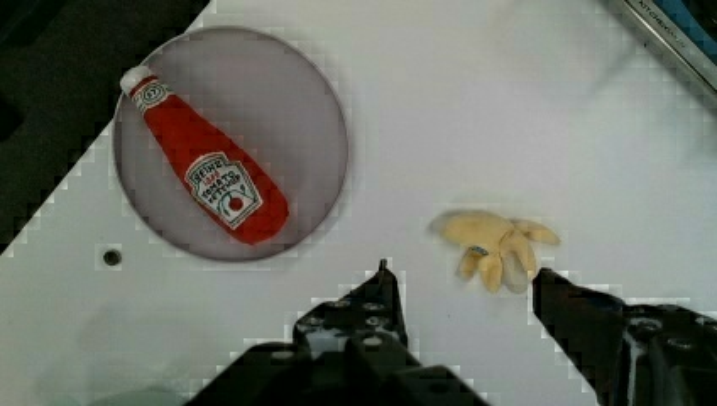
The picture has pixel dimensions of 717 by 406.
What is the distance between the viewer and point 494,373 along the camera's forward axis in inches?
22.25

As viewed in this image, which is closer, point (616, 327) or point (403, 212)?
point (616, 327)

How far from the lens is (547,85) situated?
590 mm

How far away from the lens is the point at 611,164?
58.3 cm

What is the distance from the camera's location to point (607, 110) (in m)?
0.587

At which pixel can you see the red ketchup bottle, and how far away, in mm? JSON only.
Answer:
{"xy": [203, 180], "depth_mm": 499}

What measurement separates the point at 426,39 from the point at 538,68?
130 mm

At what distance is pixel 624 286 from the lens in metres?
0.576

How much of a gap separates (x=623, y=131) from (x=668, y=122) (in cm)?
5.5

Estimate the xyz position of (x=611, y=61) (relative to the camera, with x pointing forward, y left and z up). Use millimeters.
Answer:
(591, -276, 153)

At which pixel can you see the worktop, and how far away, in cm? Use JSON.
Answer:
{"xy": [474, 109], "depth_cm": 58.4}

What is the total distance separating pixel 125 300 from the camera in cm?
56.4

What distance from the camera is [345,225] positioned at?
57.2 centimetres

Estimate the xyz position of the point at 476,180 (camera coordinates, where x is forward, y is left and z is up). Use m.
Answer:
(0.577, -0.121, 0.019)

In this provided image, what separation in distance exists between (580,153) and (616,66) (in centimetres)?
10.8

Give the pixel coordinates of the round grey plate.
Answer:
[313,127]

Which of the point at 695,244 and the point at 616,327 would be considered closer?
the point at 616,327

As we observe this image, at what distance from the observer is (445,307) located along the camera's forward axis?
0.569 m

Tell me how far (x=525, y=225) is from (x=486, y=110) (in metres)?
0.135
